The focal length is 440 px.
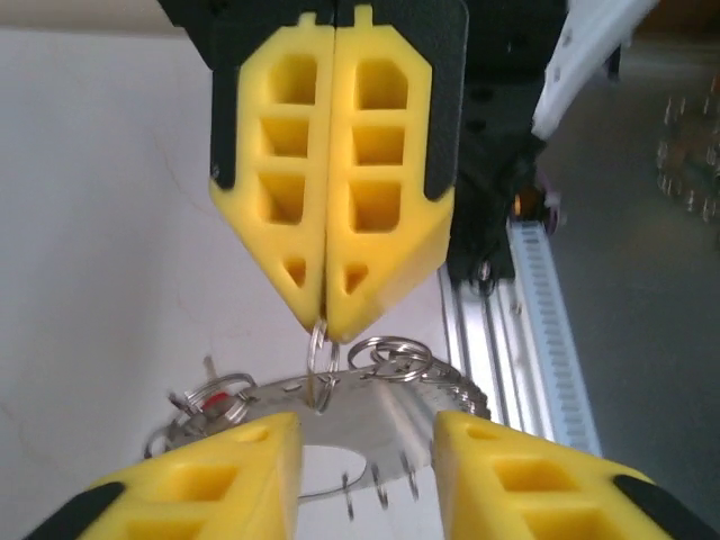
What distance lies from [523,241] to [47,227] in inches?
20.50

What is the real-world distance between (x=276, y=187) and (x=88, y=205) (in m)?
0.489

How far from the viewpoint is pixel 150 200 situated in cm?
49.4

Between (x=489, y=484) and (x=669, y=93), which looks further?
(x=669, y=93)

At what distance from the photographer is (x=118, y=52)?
60.5 cm

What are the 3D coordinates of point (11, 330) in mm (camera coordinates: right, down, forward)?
(-330, 58, 414)

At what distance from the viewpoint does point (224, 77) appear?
3.55 inches

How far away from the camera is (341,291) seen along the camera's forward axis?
88mm

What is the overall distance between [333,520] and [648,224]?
479 mm

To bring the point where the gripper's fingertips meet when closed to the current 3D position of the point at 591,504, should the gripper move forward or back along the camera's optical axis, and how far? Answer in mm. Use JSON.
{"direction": "back", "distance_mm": 35}

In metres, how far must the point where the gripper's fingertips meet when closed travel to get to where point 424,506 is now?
0.322

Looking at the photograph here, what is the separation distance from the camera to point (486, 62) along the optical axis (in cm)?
12.0

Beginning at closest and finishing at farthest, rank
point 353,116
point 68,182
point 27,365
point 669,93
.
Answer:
point 353,116 < point 27,365 < point 68,182 < point 669,93

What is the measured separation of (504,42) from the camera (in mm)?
114

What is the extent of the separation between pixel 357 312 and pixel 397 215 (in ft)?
0.072

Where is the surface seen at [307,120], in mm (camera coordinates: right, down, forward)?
(-11, -30, 88)

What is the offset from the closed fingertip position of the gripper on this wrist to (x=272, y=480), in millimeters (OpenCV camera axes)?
(-16, -1, -22)

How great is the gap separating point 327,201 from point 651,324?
0.495 metres

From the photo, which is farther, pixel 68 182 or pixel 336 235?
pixel 68 182

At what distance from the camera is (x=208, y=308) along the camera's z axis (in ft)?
1.435

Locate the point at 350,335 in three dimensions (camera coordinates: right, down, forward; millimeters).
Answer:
(-2, 14, 93)

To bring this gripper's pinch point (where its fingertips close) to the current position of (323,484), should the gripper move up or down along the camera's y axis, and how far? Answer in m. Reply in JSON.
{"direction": "down", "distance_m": 0.145}

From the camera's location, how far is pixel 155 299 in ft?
1.439

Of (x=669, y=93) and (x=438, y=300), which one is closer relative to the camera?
(x=438, y=300)

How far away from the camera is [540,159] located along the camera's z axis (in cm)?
56.6

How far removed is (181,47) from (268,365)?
1.573 ft

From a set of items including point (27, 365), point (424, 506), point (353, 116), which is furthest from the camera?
point (27, 365)
